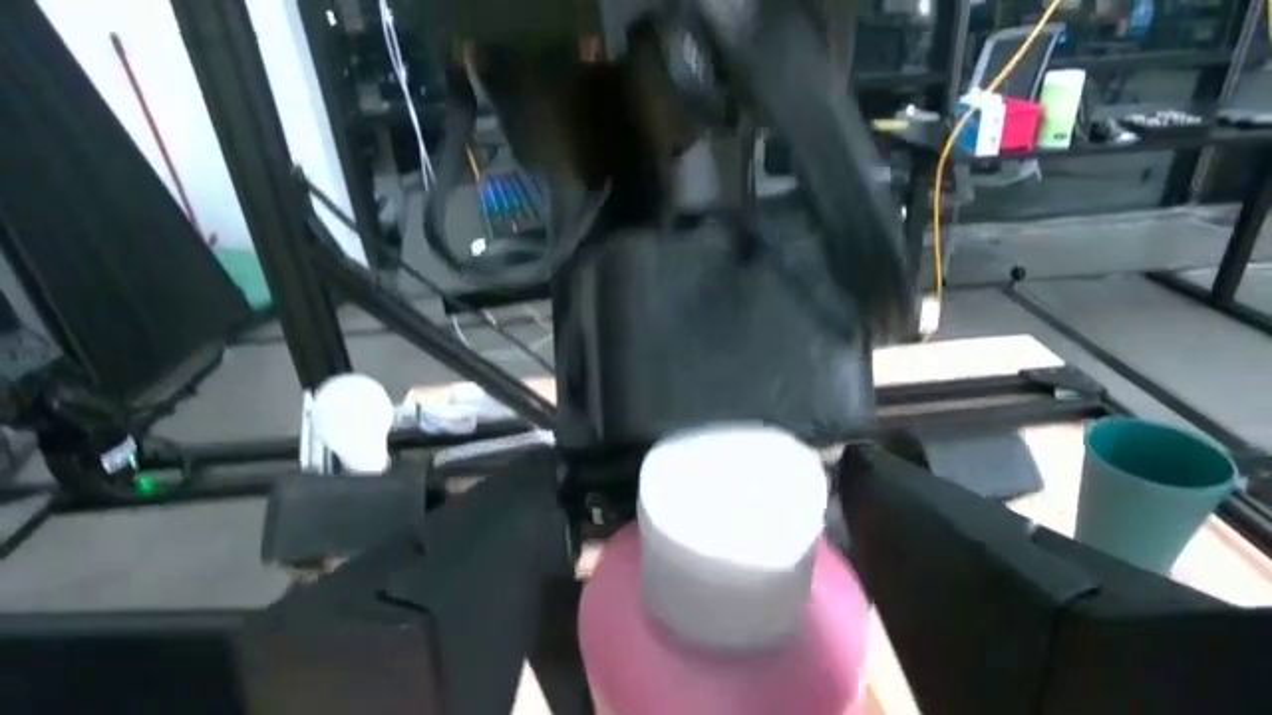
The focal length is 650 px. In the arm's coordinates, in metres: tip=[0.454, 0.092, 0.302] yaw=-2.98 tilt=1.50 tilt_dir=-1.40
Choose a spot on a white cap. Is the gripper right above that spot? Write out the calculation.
White cap: at (730, 511)
Where the gripper would land: (711, 466)
Error right in the picture ~ 0.002 m
Error up in the picture ~ -0.014 m
Picture right, in the arm's axes = (cos(yaw), sin(yaw)) = (cos(-2.98), sin(-2.98)) = (-0.987, -0.161)
Picture up, in the arm's axes = (-sin(yaw), cos(yaw)) = (0.161, -0.987)
Move = error right * picture right + error up * picture up = 0.002 * (-0.987, -0.161) + (-0.014) * (0.161, -0.987) = (-0.004, 0.013) m
Target = tip + move = (0.454, 0.092) + (-0.004, 0.013) = (0.450, 0.105) m
Distance to move = sqrt((-0.004)**2 + 0.013**2) = 0.014 m
Lined up (within 0.02 m)? 0.014 < 0.02, so yes
